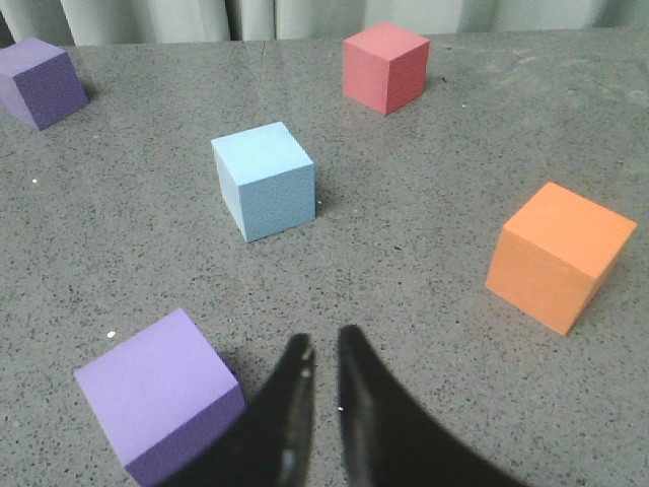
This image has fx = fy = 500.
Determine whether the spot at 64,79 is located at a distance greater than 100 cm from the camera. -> No
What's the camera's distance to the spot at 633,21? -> About 65.8 cm
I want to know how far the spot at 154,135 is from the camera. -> About 49.5 cm
